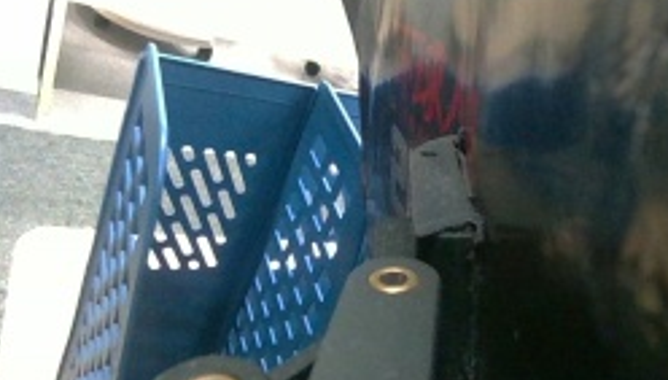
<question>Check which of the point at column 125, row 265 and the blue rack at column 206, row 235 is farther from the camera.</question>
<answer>The blue rack at column 206, row 235</answer>
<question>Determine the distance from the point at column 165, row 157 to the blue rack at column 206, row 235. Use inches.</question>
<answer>Approximately 5.2 inches</answer>
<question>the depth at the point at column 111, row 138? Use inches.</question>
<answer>Approximately 64.3 inches</answer>
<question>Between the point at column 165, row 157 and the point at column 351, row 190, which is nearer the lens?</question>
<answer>The point at column 165, row 157</answer>
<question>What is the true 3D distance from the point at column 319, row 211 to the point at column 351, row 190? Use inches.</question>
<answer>Approximately 1.2 inches</answer>
